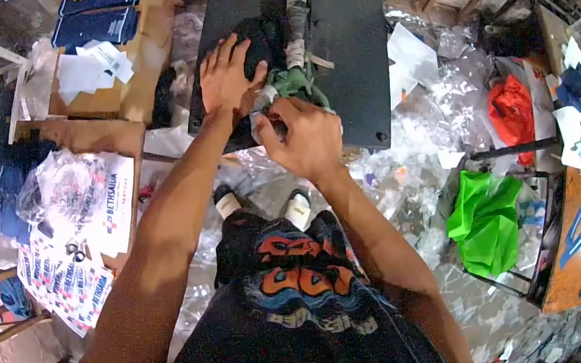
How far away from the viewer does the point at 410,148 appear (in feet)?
4.747

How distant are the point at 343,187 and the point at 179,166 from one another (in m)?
0.233

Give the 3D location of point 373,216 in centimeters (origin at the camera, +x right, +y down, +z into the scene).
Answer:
(11.6, 4.8, 38.7)

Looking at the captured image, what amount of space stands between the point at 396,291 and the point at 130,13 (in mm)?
1062

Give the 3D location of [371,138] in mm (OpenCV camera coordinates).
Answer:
(161, -85, 552)

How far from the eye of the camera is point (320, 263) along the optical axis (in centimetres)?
45.8

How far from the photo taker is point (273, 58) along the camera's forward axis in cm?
49.0

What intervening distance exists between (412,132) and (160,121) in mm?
1282

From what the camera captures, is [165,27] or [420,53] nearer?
[165,27]

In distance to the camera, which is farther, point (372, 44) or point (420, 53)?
point (420, 53)

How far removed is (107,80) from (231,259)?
782mm

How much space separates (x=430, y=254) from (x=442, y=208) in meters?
0.265

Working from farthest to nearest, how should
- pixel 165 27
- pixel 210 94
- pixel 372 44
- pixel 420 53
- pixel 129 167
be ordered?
pixel 420 53 > pixel 165 27 > pixel 129 167 > pixel 372 44 > pixel 210 94

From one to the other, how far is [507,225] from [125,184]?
69.16 inches

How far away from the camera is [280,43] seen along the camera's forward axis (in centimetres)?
48.8

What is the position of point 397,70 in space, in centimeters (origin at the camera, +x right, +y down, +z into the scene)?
(59.7, -59.6, 140.7)

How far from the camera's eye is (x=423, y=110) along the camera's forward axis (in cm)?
138.8

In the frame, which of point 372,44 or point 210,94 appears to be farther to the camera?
point 372,44

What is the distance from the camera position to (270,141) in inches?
15.96

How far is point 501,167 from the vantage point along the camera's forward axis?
121.6 cm

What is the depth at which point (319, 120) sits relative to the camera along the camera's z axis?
39.7cm

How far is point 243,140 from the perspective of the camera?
21.95 inches

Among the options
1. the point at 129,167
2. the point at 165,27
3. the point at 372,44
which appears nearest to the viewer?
the point at 372,44
